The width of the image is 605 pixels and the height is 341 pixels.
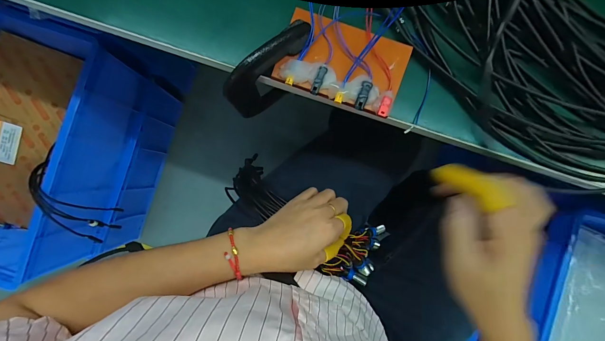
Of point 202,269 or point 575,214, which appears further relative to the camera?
point 575,214

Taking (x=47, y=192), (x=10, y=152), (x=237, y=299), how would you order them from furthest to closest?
1. (x=10, y=152)
2. (x=47, y=192)
3. (x=237, y=299)

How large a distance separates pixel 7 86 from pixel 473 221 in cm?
101.7

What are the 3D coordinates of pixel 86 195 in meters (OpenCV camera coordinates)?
(-0.522, 0.062, 0.698)

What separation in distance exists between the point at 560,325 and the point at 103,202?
1007mm

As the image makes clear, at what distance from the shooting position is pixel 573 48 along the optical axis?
276 mm

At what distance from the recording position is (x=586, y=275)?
542mm

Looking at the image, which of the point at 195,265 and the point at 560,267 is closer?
the point at 195,265

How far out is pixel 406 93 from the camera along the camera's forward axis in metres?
0.30

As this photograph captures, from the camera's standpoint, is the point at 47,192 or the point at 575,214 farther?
the point at 47,192

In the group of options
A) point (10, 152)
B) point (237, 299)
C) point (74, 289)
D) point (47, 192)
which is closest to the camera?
point (237, 299)

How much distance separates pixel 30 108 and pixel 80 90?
271mm

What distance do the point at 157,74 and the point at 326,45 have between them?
69.9 cm

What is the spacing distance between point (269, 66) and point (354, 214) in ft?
0.86

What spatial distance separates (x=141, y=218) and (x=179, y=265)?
79.4cm

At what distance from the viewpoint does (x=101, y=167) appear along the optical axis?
723 mm

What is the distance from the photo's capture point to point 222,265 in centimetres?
32.4

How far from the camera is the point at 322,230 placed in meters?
0.34

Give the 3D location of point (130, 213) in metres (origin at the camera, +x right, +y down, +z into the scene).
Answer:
(-0.553, 0.136, 0.929)

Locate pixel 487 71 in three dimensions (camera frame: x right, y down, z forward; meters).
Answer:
(0.166, -0.089, 0.274)

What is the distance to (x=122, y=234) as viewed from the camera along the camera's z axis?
0.92m

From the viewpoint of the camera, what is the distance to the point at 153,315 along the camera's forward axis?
208mm

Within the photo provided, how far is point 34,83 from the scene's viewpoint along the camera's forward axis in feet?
2.39
